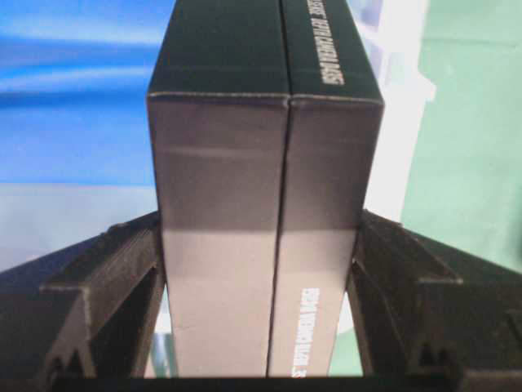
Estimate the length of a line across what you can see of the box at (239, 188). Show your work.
Real size: about 4.9 cm
Endpoints: (157, 188), (365, 188)
Apparent size = 365 - 157 = 208 px
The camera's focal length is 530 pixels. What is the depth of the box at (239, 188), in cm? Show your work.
Depth = focal length * real size / apparent size = 530 * 4.9 / 208 = 12.5 cm
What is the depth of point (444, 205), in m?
0.445
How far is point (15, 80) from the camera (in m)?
0.335
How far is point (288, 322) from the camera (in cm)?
15.2
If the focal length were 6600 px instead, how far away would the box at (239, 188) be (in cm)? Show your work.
Depth = focal length * real size / apparent size = 6600 * 4.9 / 208 = 155.5 cm
